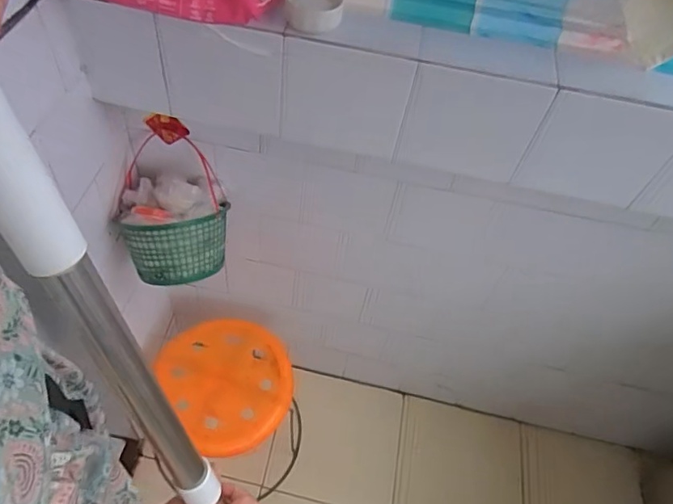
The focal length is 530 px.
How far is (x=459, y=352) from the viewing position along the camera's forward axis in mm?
1151

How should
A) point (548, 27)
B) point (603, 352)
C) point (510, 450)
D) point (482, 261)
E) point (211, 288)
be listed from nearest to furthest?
point (548, 27) → point (482, 261) → point (603, 352) → point (211, 288) → point (510, 450)

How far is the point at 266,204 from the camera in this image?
2.957 ft

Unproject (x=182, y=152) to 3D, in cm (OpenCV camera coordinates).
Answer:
(-25.0, -16.2, 83.2)

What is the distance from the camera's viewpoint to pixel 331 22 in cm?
54.0

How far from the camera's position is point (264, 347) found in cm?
108.9

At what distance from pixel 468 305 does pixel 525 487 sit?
548 millimetres

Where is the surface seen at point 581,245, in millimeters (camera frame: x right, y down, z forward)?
(375, -11, 828)

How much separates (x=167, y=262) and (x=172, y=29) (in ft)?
1.120

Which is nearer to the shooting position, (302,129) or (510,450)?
(302,129)

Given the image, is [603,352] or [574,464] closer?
[603,352]

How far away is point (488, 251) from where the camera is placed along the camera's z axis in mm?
886

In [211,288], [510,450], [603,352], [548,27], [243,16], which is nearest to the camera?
[243,16]

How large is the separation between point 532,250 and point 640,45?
36.1 centimetres

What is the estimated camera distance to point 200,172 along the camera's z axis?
33.76 inches

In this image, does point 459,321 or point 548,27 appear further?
point 459,321

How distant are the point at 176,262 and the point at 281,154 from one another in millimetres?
228

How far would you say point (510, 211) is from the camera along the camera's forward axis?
79.9 centimetres

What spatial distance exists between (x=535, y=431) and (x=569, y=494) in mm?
148

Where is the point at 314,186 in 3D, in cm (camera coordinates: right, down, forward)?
(-3.7, -10.6, 84.1)

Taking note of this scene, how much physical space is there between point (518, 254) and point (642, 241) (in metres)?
0.172

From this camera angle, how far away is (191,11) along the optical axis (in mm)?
537

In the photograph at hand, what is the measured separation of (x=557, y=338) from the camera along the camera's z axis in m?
1.047
